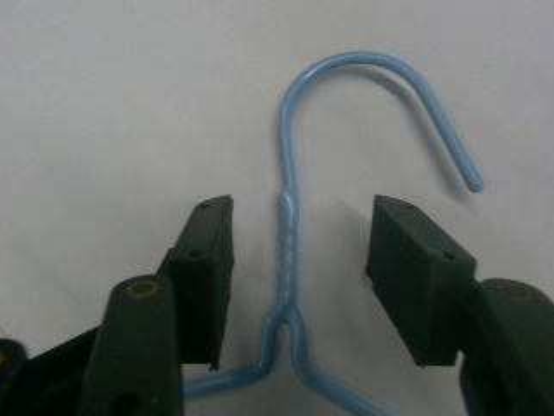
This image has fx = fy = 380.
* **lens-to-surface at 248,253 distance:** 12 centimetres.
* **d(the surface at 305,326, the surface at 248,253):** 3 centimetres.
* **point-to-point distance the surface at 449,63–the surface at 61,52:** 13 centimetres.
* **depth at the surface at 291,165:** 12 centimetres.
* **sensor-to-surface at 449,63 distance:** 12 centimetres.
